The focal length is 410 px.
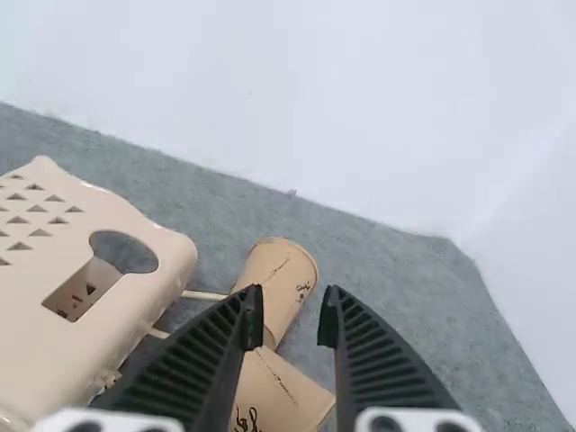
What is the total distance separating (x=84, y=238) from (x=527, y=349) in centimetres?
52.1

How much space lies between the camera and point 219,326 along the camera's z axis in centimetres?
10.9

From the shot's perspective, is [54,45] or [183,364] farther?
[54,45]

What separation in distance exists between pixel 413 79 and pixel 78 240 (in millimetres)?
420

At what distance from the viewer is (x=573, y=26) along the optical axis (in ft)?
1.537

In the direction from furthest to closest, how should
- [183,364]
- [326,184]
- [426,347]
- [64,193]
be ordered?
[326,184] > [426,347] > [64,193] > [183,364]

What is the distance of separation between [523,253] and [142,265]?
1.599ft

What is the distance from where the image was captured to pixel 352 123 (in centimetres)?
53.5

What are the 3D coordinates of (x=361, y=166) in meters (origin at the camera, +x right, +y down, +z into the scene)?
(0.109, -0.069, 0.575)

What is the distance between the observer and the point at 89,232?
0.263 metres

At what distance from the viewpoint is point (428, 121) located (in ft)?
1.760

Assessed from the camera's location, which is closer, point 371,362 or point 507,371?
point 371,362

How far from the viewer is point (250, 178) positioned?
575 millimetres

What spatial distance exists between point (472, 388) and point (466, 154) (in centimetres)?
31.2

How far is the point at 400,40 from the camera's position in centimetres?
47.3

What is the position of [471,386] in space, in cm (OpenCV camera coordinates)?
(18.6, 16.9, 40.7)

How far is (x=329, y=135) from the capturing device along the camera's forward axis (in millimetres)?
543

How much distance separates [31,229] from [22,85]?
0.326 metres

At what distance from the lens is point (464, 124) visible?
21.35 inches

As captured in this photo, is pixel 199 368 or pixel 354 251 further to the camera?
pixel 354 251

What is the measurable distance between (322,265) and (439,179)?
0.804 feet

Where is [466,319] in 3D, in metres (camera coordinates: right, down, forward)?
(0.220, 0.124, 0.494)

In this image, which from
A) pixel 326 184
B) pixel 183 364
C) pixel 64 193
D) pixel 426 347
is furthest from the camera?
pixel 326 184
